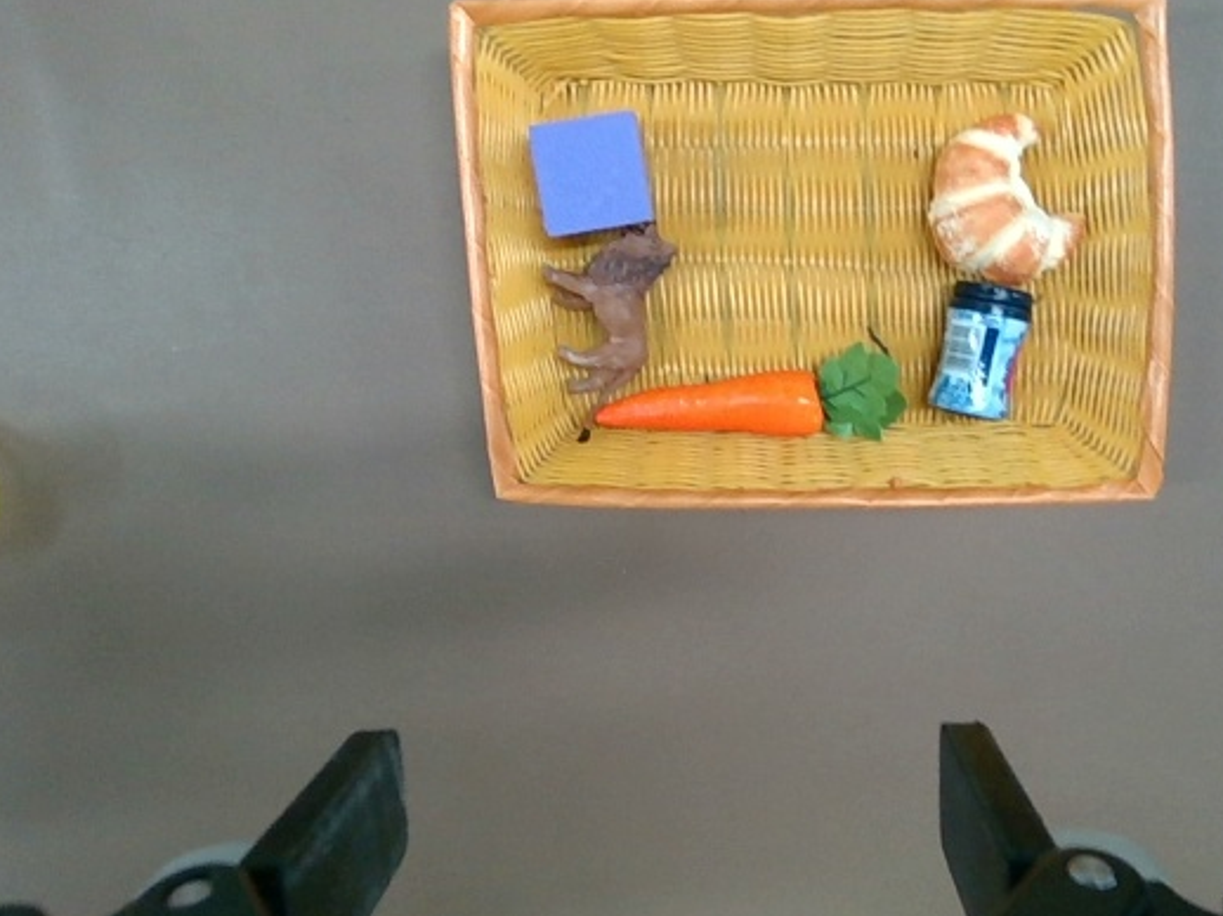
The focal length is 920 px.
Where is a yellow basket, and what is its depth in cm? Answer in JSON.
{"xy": [801, 109], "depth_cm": 55.6}
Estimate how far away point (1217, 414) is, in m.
0.583
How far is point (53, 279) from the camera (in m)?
0.582
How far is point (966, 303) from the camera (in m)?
0.542
